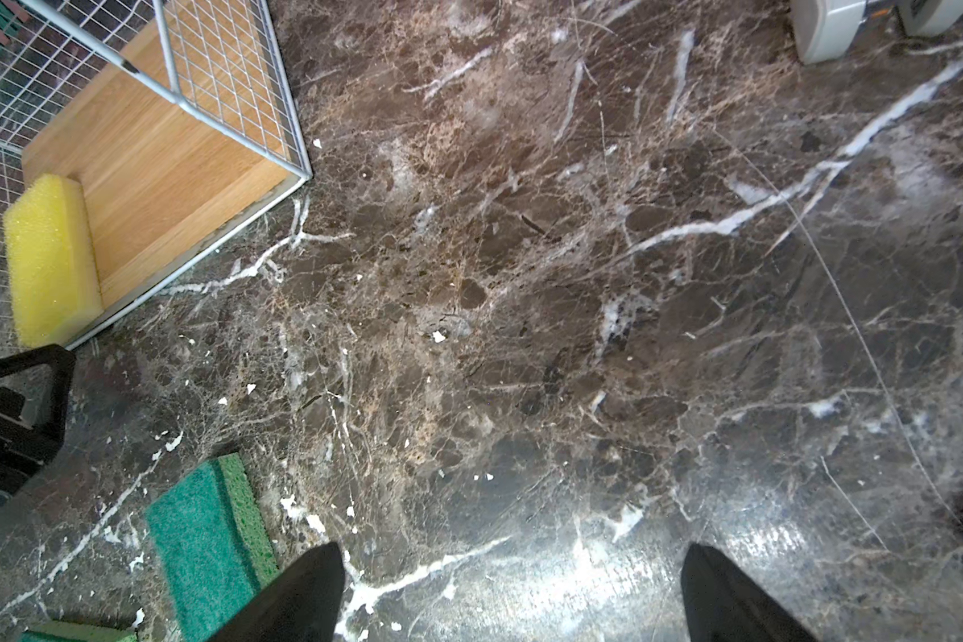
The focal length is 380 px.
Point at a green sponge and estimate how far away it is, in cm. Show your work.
Pixel: (204, 520)
Endpoints: (164, 568), (265, 532)
Span in pixels = √((265 − 164)² + (568 − 532)²) = 107 px
Actual span ≈ 7.4 cm
Depth = focal length × actual span / span in pixels = 380 × 7.4 / 107 = 26.3 cm
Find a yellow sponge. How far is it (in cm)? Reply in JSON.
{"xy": [60, 310], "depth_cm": 30.0}
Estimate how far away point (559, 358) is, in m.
0.203
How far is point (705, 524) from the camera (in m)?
0.177
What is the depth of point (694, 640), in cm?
9.1
